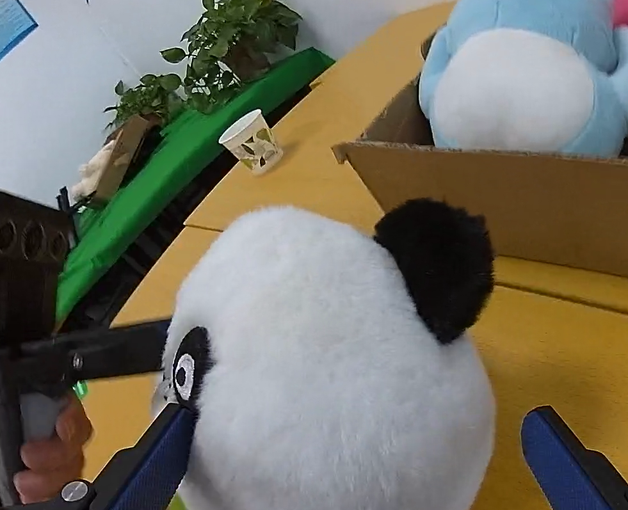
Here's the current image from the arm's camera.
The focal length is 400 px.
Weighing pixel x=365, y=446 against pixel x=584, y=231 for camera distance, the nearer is pixel x=365, y=446.
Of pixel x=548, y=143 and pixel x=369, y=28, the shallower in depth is pixel x=548, y=143.
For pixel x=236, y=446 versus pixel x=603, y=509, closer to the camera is pixel x=603, y=509.
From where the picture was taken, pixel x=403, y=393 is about 8.8 cm away.
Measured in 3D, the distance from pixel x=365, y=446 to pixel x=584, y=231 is 15.1 cm.
